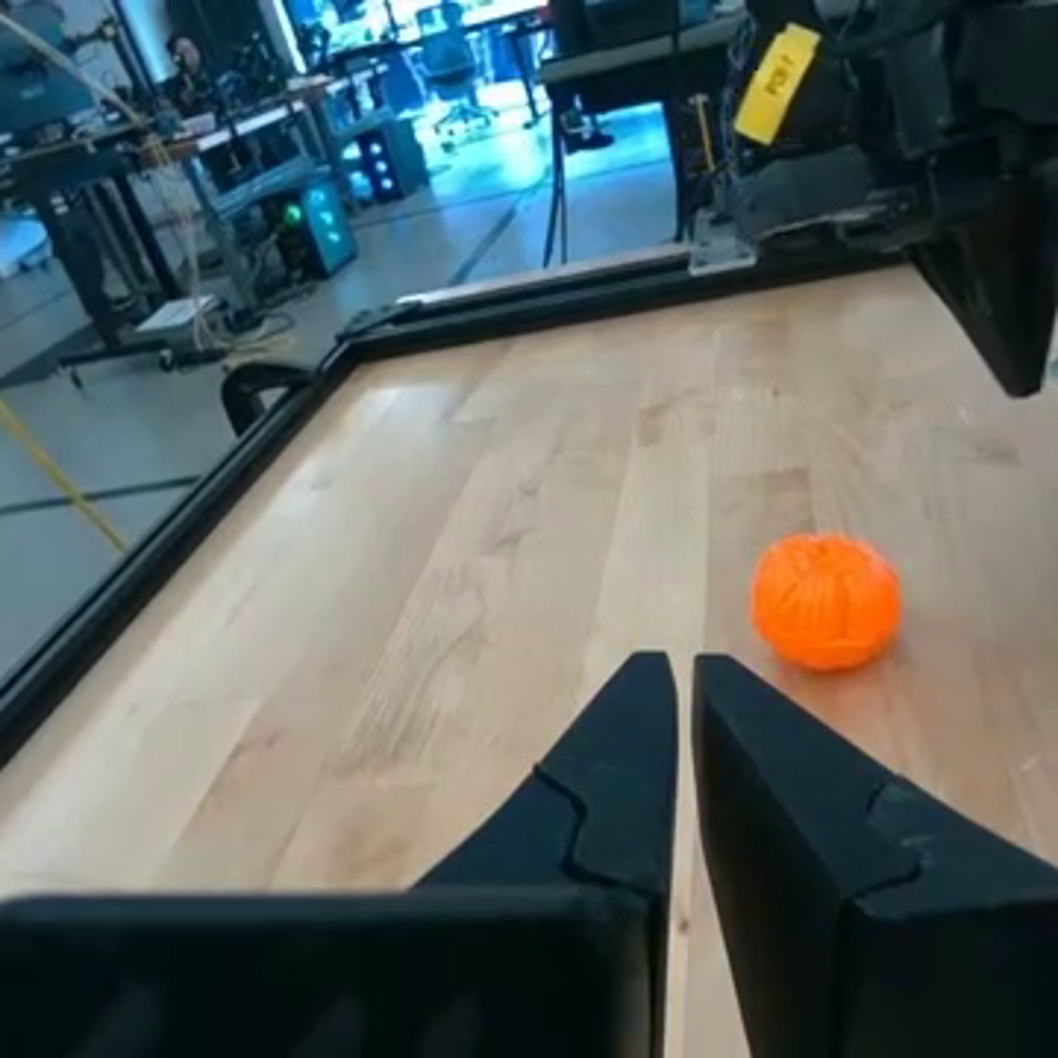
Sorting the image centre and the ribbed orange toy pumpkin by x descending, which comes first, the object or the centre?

the object

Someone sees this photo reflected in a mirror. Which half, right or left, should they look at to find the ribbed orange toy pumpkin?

left

